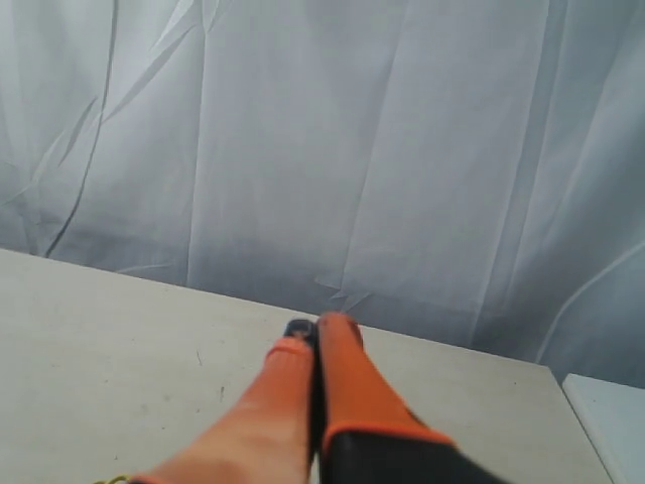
[INFO] the white curtain at pixel x=403, y=151 camera depth: 68 centimeters
[INFO] sensor-to-surface at x=377, y=47 distance: 63 centimeters
[INFO] direct distance the surface at x=487, y=319–the white curtain at pixel x=403, y=151: 30 centimeters
[INFO] the surface at x=348, y=463 depth estimate: 6 centimeters
[INFO] line length the surface at x=377, y=47 to the surface at x=565, y=152: 28 centimeters
